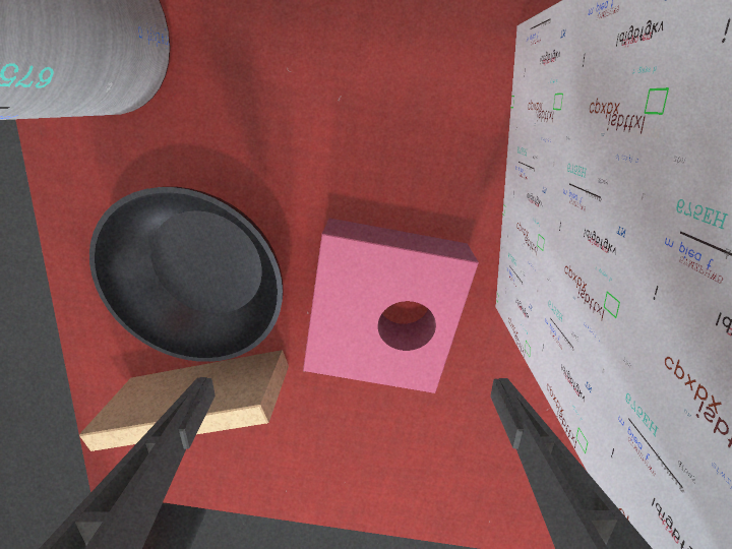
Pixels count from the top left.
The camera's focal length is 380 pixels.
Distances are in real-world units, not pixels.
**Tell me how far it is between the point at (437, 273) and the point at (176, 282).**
Around 0.16 metres

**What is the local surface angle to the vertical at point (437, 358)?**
Around 90°

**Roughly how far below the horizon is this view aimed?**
Around 66°

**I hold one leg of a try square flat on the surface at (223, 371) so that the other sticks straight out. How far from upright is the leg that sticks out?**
Around 90°

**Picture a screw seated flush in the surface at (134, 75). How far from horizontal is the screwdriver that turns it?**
Around 0°

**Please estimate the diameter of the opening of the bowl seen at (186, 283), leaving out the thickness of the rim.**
Around 0.10 metres

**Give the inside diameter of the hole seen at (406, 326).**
Around 0.03 metres

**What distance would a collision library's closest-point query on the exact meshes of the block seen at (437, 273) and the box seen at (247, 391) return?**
Around 0.02 metres

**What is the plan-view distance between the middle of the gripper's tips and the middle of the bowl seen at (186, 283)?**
Around 0.09 metres

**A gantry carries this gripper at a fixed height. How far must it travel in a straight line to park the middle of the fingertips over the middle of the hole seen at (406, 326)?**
Around 0.03 metres

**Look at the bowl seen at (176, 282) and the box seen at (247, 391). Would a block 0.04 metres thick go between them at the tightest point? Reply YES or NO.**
NO

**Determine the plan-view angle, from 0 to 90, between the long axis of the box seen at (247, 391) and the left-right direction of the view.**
Around 14°

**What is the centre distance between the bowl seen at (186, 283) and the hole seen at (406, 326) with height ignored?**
Around 0.12 metres

